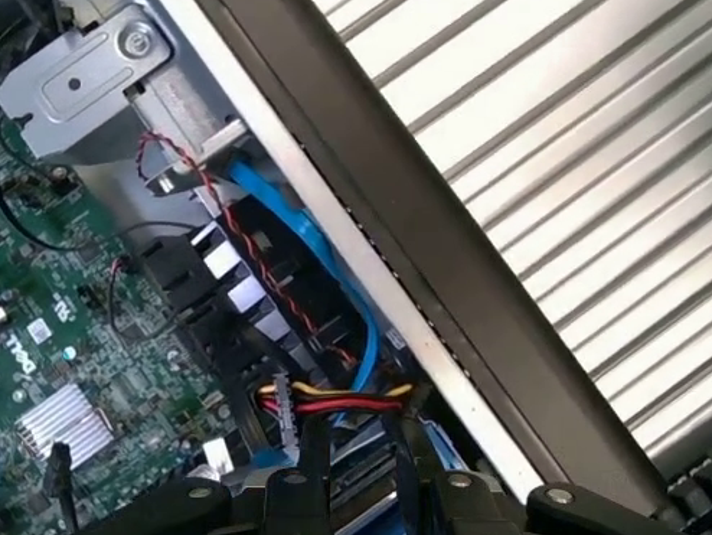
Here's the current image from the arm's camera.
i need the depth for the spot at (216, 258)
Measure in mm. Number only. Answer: 276
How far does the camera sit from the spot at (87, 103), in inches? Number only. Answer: 10.8
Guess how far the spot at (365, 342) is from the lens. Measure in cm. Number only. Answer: 26.5
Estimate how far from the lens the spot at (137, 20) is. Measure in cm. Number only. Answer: 27.8
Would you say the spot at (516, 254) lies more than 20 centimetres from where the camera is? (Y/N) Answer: Y
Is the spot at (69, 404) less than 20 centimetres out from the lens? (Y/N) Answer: N
